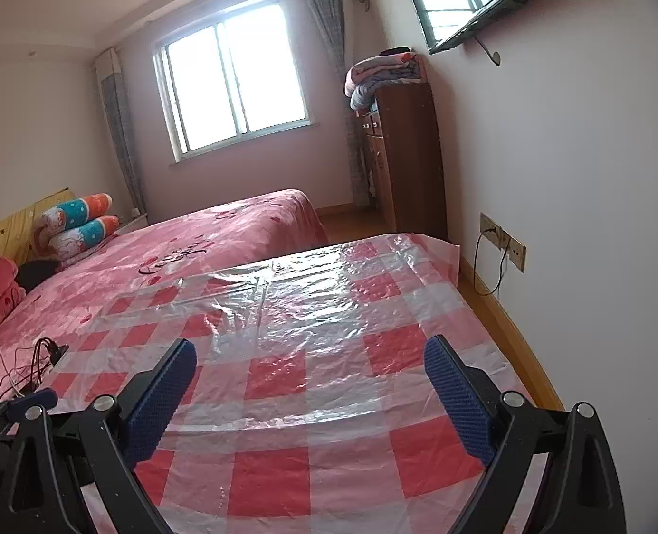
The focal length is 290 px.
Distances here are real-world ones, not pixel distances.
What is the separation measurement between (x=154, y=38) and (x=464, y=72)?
299.0 cm

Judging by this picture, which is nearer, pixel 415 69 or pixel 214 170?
pixel 415 69

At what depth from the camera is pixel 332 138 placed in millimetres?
2415

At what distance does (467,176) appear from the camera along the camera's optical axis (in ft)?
3.77

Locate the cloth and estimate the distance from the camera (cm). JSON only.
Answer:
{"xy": [310, 396], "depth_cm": 22.6}

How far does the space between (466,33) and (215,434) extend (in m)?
1.09

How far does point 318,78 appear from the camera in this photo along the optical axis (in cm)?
217.0

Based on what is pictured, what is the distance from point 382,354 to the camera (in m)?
0.25

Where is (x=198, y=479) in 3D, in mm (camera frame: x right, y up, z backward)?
(-94, -159, -158)

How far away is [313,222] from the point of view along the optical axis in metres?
1.69

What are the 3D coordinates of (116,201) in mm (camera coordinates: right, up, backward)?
(-2243, 691, -2447)

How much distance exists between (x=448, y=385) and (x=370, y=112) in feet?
6.00

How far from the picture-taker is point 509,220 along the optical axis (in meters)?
0.86

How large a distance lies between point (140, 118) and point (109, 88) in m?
0.57

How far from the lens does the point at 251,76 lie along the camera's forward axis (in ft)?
7.33

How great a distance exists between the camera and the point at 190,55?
6.893 ft

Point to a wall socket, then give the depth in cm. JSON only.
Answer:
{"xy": [503, 239], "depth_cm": 92.6}

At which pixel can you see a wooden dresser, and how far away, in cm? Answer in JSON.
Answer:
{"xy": [405, 159], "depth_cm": 144.1}

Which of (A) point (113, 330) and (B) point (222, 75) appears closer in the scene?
(A) point (113, 330)

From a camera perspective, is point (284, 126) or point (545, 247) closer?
point (545, 247)
